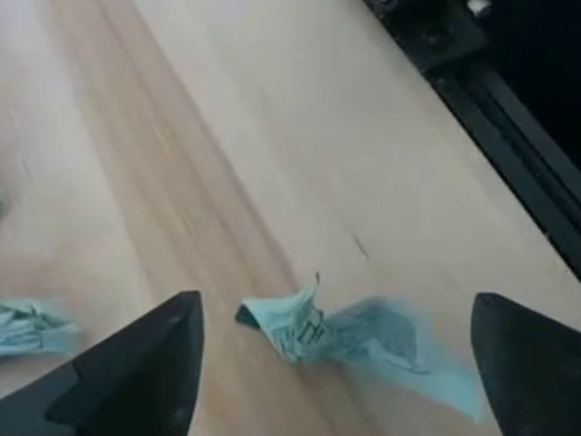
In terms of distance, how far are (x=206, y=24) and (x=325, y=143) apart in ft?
0.191

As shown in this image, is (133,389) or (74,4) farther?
(74,4)

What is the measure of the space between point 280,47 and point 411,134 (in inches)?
1.96

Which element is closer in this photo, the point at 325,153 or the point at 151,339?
the point at 151,339

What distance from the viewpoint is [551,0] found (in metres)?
0.181

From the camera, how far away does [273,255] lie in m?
0.139

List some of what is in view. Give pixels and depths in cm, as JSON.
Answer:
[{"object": "black frame rail", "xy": [531, 143], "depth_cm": 15.5}]

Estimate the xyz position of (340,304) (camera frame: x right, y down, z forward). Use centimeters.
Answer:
(1.2, 2.1, 13.4)

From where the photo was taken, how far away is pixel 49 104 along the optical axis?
15.9 centimetres

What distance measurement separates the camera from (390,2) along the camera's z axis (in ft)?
0.519

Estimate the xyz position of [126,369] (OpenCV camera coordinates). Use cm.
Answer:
(-2.2, 2.0, 7.2)

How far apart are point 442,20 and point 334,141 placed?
0.175ft

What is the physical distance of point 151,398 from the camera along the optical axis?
0.251 ft

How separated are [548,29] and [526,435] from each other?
13.8cm

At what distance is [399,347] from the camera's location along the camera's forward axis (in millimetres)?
129

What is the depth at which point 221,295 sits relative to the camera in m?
0.134

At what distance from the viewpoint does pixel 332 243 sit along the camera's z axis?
0.141 m

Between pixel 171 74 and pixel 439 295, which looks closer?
pixel 439 295
